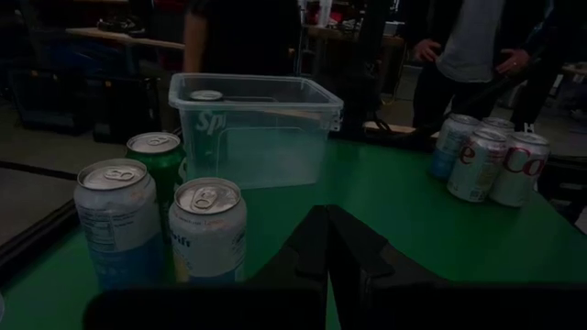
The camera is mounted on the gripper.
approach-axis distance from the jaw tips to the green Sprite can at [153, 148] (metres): 0.21
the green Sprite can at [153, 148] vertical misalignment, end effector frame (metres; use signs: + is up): -0.03
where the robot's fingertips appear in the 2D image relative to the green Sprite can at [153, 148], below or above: below
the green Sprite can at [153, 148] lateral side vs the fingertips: left
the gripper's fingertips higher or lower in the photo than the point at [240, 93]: lower
